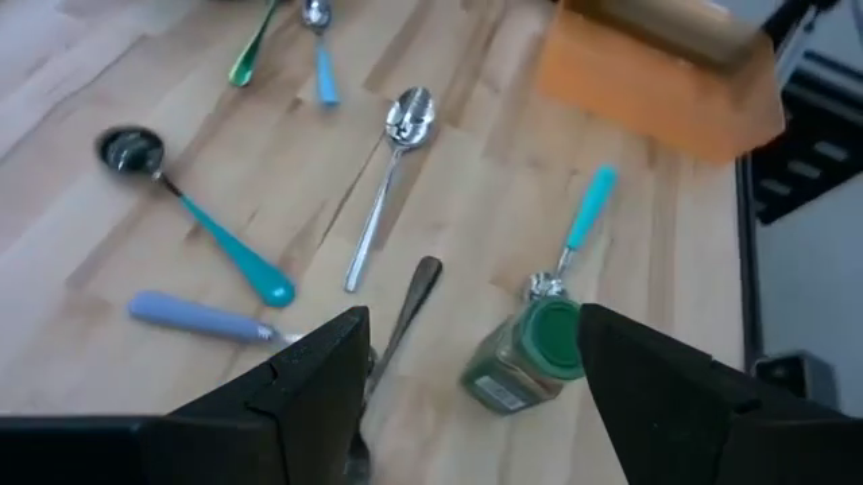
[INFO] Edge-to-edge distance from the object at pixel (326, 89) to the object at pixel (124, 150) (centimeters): 12.4 centimeters
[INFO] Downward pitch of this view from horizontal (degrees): 59°
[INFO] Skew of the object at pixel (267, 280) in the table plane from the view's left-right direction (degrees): 41°
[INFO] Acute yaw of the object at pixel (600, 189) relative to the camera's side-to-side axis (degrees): 60°
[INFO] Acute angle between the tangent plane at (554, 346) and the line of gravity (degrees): 86°
